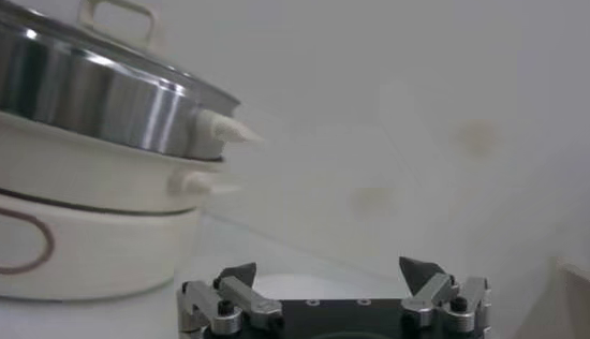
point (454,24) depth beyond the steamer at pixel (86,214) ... 362mm
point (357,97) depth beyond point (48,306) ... 386mm
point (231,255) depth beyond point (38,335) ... 279mm
